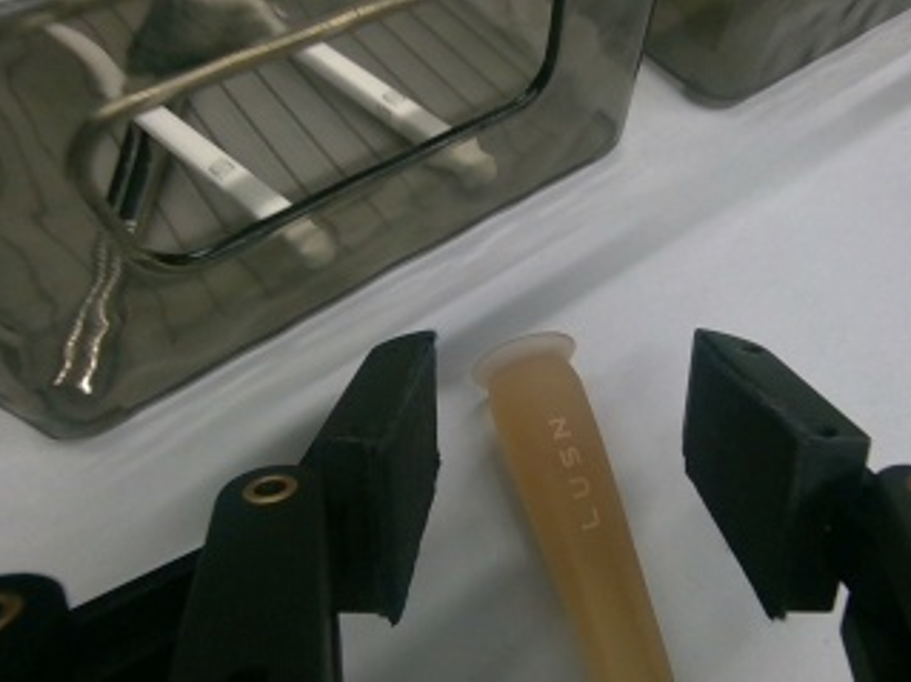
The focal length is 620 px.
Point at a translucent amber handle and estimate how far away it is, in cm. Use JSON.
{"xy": [575, 497], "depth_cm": 9.4}
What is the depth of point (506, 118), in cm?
13.0
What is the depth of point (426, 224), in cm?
14.0
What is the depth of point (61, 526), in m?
0.12
